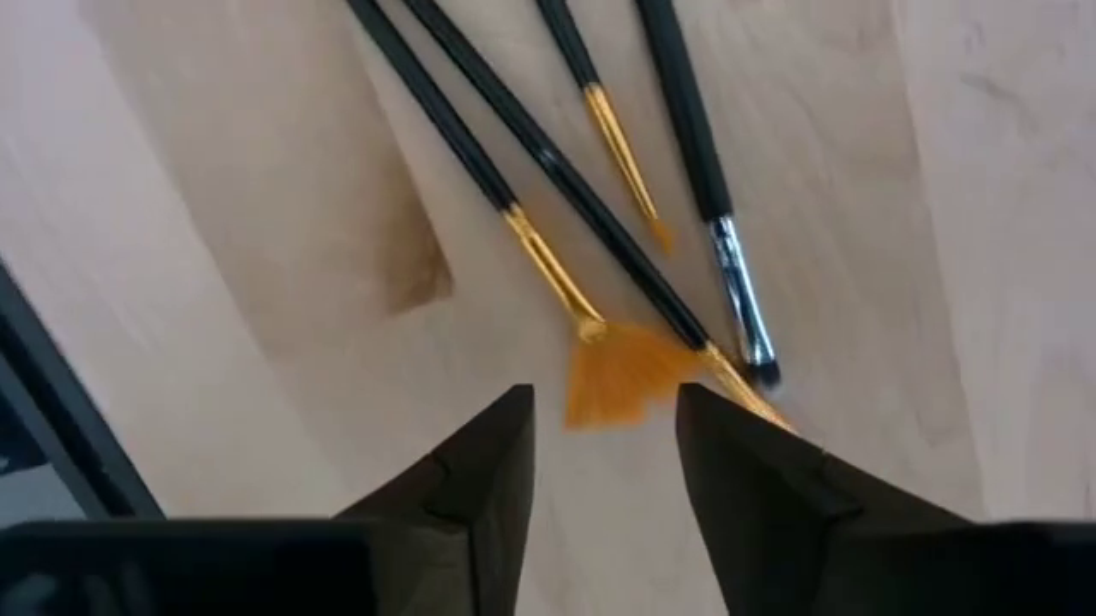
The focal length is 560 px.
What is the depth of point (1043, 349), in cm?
11.6
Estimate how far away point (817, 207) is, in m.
0.11
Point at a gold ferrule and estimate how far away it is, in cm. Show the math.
Position in the image: (600, 103)
Opposite edges: (589, 84), (656, 218)
Size in the image = √((656 - 589)² + (218 - 84)²) = 150 px
True size ≈ 2.8 cm
Distance from the camera = focal length × true size / size in the image = 560 × 2.8 / 150 = 10.5 cm
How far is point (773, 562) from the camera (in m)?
0.07
